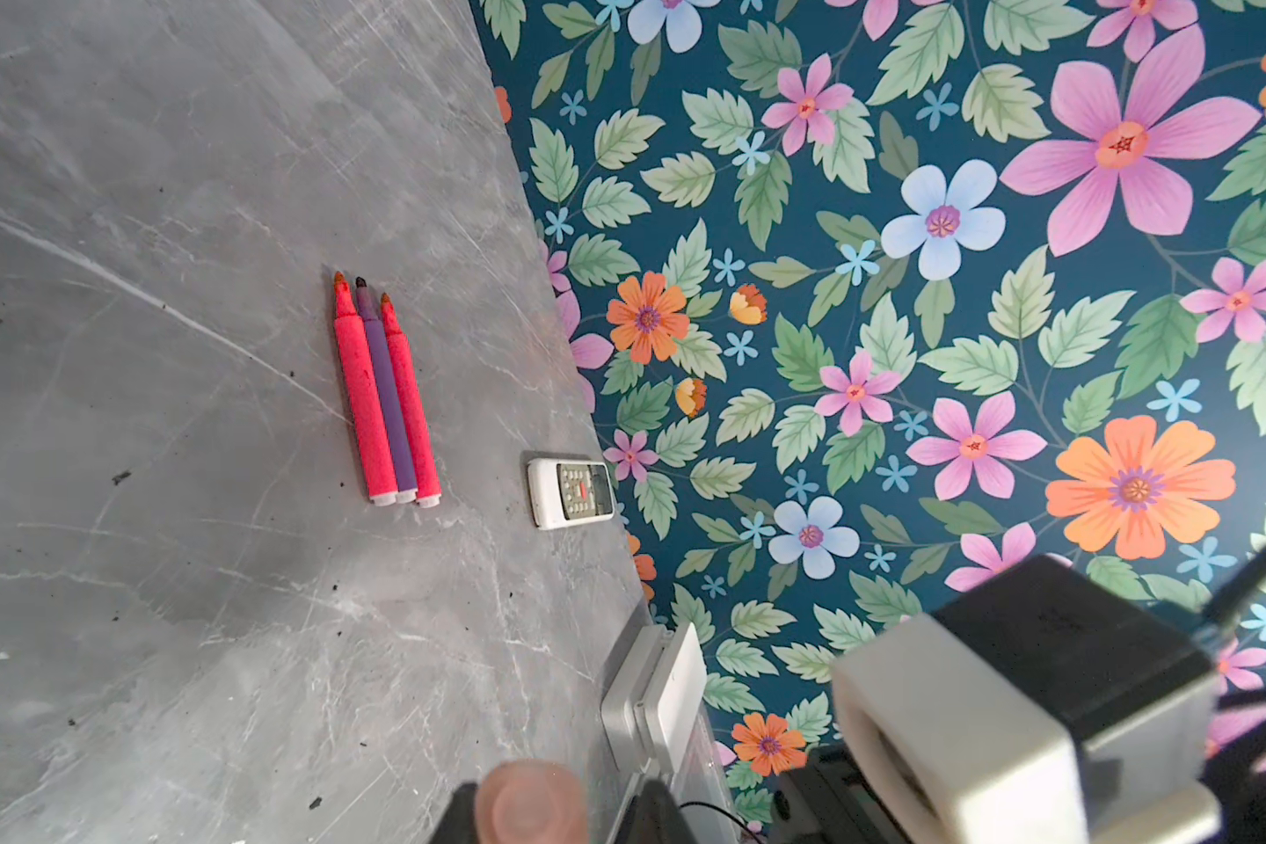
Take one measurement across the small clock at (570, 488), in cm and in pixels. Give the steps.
Actual size ≈ 5.3 cm
Endpoints: (567, 460), (576, 524)
Size in the image = √((576 − 567)² + (524 − 460)²) = 65 px
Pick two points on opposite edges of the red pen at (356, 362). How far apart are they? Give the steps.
Actual size ≈ 12.4 cm
Endpoints: (339, 272), (384, 504)
Size in the image = √((384 − 339)² + (504 − 272)²) = 236 px
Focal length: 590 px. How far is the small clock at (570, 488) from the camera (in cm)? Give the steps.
Distance = focal length × actual size / size in the image = 590 × 5.3 / 65 = 48.1 cm
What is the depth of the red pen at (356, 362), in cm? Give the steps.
Distance = focal length × actual size / size in the image = 590 × 12.4 / 236 = 31.0 cm
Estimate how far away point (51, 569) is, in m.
0.199
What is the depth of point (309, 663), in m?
0.278
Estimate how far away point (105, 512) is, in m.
0.216
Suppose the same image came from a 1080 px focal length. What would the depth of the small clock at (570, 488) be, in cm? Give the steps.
Distance = focal length × actual size / size in the image = 1080 × 5.3 / 65 = 88.1 cm
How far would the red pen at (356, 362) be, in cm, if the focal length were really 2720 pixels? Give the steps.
Distance = focal length × actual size / size in the image = 2720 × 12.4 / 236 = 142.9 cm
